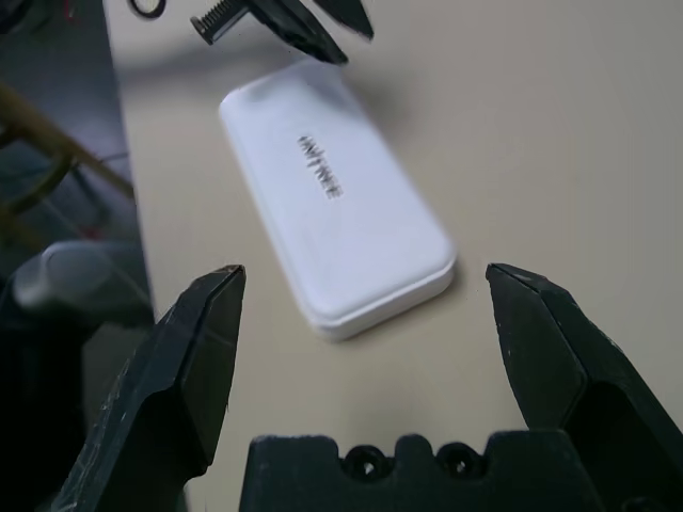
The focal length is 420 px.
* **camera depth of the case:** 260 mm.
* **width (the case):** 93 mm.
